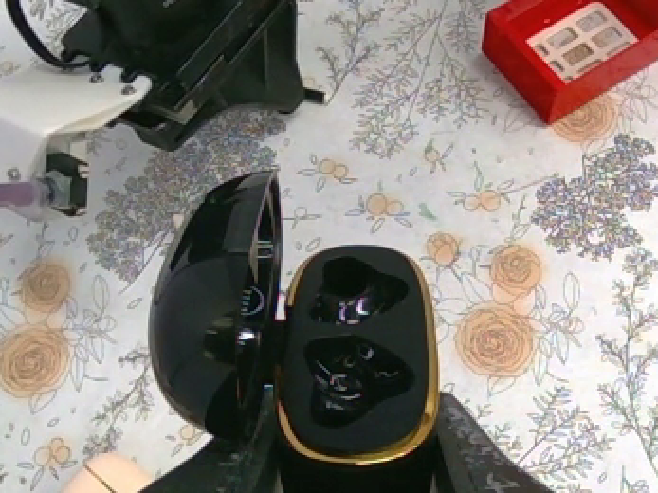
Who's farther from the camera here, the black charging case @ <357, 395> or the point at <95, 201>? The point at <95, 201>.
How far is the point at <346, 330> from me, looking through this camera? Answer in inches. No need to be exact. 5 in.
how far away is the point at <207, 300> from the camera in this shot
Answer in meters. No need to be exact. 0.10 m.
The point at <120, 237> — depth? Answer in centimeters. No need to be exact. 45 cm.
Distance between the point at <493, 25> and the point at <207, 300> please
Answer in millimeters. 387 mm.
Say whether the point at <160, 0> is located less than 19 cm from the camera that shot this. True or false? False.
